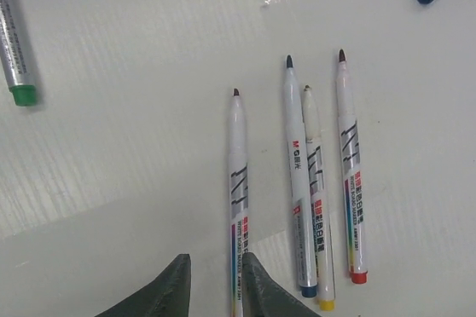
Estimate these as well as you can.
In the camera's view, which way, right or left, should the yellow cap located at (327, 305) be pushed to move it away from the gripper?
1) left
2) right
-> 2
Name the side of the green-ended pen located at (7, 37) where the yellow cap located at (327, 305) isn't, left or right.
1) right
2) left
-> 2
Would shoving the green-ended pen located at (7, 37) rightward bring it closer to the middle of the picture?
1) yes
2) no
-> 1
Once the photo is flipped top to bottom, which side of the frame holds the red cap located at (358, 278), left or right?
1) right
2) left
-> 1
